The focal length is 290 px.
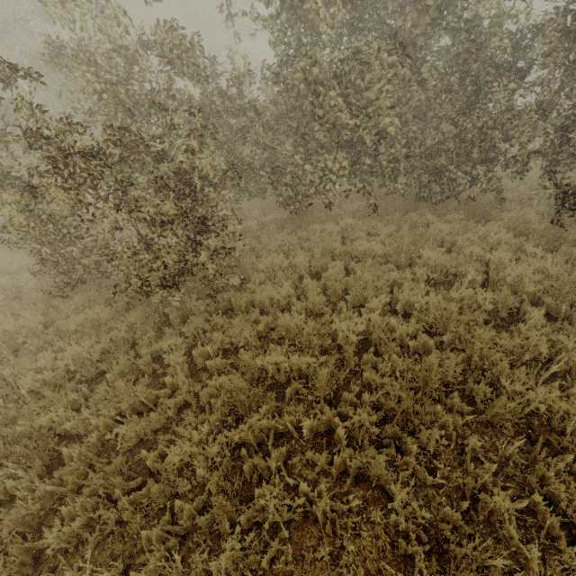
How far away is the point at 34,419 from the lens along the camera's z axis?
4.31 metres

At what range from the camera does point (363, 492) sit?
335cm

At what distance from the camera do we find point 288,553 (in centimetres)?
299

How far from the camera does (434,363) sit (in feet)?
13.0

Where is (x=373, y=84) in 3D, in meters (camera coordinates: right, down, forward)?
(1.74, -4.13, 5.84)

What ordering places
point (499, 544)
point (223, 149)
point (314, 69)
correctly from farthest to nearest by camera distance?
point (223, 149) → point (314, 69) → point (499, 544)

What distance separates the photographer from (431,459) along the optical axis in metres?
3.54

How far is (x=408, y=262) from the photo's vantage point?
6.88m

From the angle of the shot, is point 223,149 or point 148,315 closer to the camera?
point 148,315

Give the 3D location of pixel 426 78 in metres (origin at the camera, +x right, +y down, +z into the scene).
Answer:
(3.24, -4.91, 6.76)

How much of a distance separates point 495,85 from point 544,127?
1463 mm

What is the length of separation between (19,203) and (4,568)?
510 cm

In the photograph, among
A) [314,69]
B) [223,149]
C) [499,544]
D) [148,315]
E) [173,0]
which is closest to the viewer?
[499,544]

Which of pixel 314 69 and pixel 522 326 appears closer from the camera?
pixel 522 326

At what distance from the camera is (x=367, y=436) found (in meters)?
3.52

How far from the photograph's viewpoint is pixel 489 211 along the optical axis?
791cm

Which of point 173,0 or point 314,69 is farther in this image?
point 173,0

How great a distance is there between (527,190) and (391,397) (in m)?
8.31

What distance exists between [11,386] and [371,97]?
8698 millimetres

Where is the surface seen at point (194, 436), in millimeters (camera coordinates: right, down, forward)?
(-1131, 1808, 3496)

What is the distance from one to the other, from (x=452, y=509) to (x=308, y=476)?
1.59 meters

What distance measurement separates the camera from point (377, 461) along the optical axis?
3.21m

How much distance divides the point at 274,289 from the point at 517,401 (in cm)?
415
